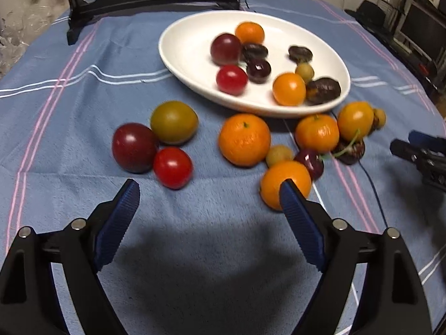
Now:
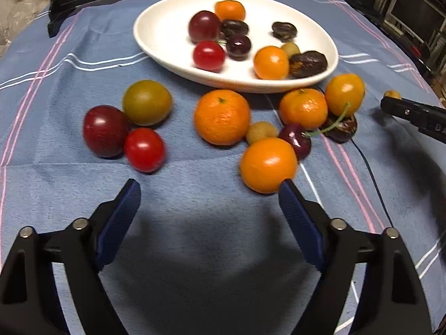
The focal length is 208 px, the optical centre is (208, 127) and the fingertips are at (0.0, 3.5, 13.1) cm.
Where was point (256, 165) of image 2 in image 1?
[274, 184]
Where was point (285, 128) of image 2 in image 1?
[301, 151]
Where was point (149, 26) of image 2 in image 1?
[172, 44]
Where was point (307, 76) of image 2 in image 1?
[322, 102]
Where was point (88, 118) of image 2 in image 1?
[118, 135]
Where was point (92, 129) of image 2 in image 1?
[122, 145]
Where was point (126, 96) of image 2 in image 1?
[154, 115]
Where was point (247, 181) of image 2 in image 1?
[266, 199]
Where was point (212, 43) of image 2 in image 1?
[235, 67]
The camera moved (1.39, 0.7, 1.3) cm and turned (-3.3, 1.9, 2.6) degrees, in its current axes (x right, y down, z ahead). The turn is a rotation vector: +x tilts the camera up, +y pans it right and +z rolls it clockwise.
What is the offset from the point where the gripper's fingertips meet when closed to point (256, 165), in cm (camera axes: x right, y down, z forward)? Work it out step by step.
Same point in image 1: (274, 184)
Lens distortion: too large to triangulate
Depth by eye ≈ 12.4 cm
Right of the camera = (x - centre x) · depth / focal length = (256 - 208) · 12.4 / 208 = 2.9 cm
Down from the camera = (y - centre y) · depth / focal length = (165 - 127) · 12.4 / 208 = 2.3 cm
From the fingertips = (right, down, depth) - fingertips = (2.9, 2.3, 12.4) - (0.0, 3.5, 13.1) = (2.9, -1.2, -0.7) cm
Between the fingers? maybe
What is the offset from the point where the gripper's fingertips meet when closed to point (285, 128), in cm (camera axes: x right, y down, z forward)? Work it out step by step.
Same point in image 1: (301, 151)
Lens distortion: small
With the camera's turn undone = (301, 151) rotated by (3.3, -1.9, -2.6) degrees = (293, 135)
Shift in x = 293 - 285 = 8 px, too small to triangulate
Depth by eye ≈ 14.9 cm
Right of the camera ≈ 5.8 cm
Down from the camera ≈ 0.0 cm
From the fingertips = (right, down, depth) - fingertips = (5.8, 0.0, 14.9) - (0.0, 3.5, 13.1) = (5.8, -3.5, 1.8) cm
Between the fingers? no
